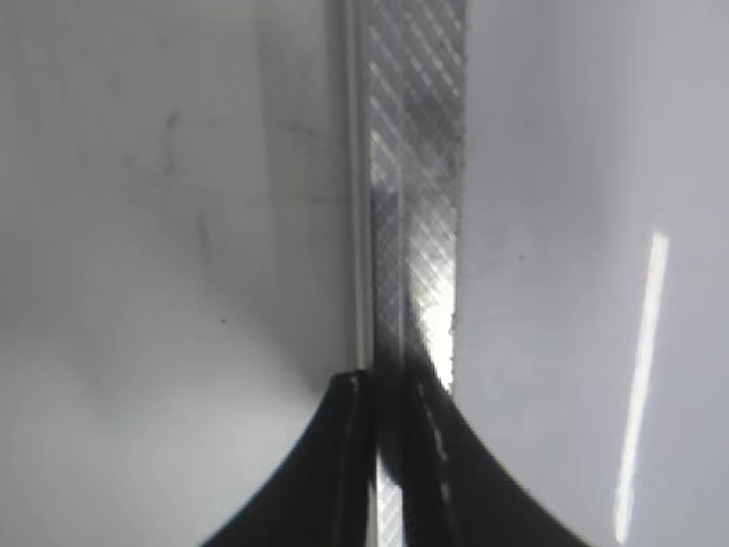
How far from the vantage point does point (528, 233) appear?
0.119 metres

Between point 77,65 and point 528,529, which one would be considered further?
point 77,65

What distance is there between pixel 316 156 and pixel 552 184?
43 mm

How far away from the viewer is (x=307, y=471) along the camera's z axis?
85 mm

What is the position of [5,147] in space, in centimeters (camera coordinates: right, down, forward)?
(-5.4, -1.9, 9.8)

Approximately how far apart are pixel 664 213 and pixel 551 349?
0.034 m

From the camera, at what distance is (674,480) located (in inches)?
6.05

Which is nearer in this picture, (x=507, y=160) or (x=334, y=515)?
(x=334, y=515)

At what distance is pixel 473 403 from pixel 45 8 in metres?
0.101

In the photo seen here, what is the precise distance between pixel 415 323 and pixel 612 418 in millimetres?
56

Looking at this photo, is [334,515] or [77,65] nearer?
[334,515]

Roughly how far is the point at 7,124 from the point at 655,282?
119mm

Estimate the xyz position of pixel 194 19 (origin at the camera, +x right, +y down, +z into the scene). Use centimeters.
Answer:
(-2.5, -3.8, 9.7)

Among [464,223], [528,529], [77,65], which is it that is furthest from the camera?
[464,223]

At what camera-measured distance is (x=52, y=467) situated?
0.121 metres

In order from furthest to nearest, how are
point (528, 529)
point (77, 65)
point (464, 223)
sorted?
point (464, 223), point (77, 65), point (528, 529)

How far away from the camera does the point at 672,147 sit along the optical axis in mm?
119

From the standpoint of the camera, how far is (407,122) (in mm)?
105

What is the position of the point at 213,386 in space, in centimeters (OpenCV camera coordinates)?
(-2.8, 2.1, 12.2)

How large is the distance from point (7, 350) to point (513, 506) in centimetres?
8.6

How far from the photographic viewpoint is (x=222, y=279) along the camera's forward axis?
0.114m

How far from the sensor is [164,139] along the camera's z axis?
4.04 inches

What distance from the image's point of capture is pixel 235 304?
0.381ft
